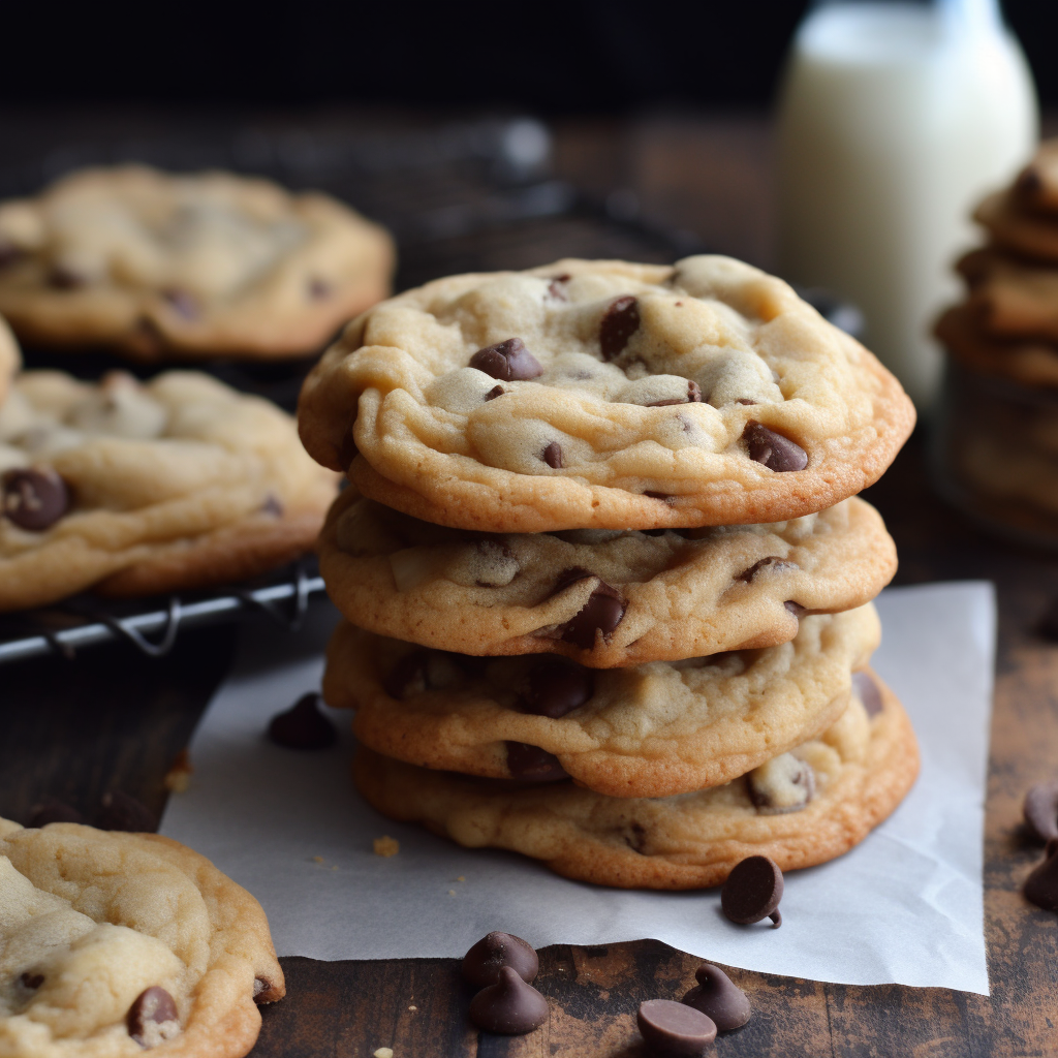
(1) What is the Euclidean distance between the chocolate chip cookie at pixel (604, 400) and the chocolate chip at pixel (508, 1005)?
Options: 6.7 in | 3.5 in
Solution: 3.5 in
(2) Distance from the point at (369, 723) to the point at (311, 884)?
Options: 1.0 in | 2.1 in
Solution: 1.0 in
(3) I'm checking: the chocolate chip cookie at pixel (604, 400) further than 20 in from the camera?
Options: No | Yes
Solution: No
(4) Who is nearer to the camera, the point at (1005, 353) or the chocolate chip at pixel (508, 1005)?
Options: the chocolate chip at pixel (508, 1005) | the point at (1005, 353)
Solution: the chocolate chip at pixel (508, 1005)
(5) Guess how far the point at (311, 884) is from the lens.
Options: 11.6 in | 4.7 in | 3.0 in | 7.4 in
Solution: 11.6 in
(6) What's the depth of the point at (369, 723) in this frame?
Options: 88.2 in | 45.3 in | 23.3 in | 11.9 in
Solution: 11.9 in
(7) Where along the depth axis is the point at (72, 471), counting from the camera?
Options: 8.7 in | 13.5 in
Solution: 13.5 in
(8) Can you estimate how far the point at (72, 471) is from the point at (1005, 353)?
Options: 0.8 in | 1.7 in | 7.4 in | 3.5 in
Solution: 7.4 in
